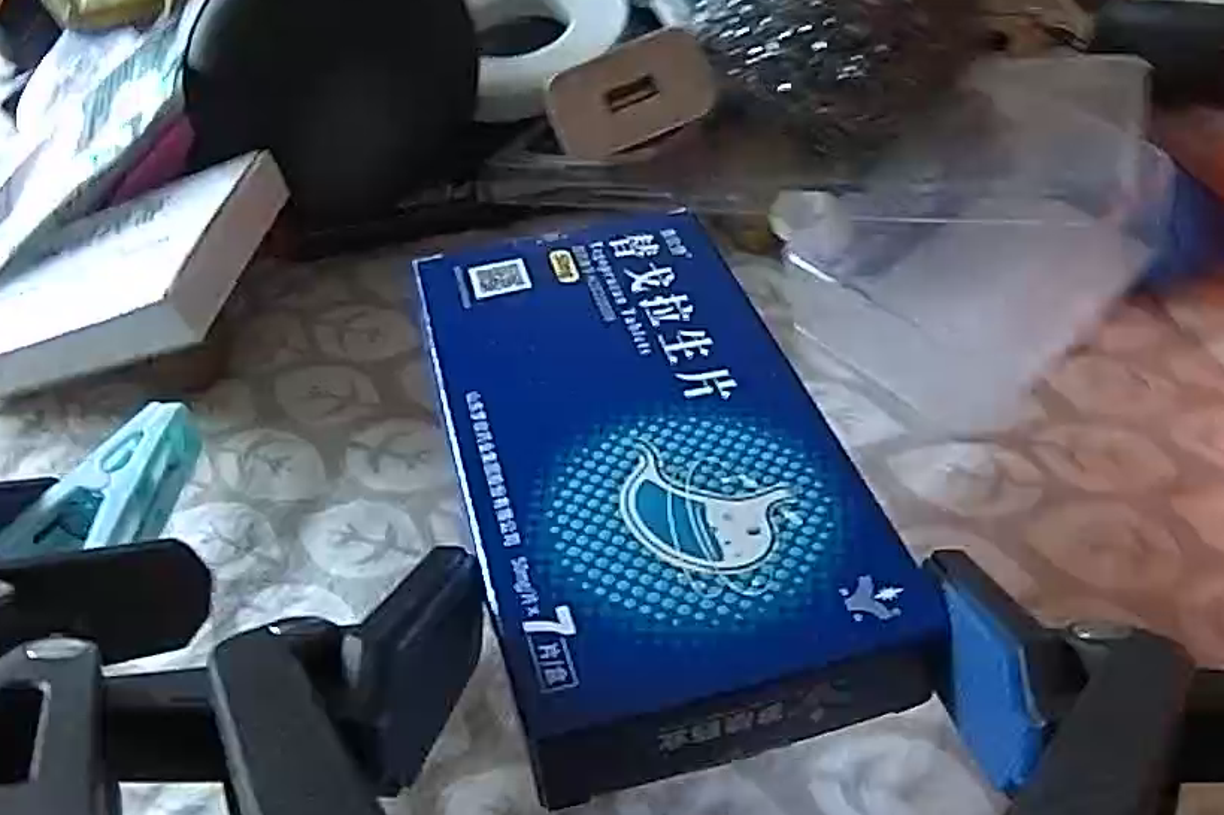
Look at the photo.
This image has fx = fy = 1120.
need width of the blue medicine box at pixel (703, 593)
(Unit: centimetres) About 4.8 centimetres.
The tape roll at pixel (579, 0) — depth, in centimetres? About 32.4 centimetres.
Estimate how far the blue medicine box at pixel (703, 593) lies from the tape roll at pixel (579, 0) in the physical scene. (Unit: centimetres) About 23.7 centimetres.
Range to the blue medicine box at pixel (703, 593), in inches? About 5.0 inches.
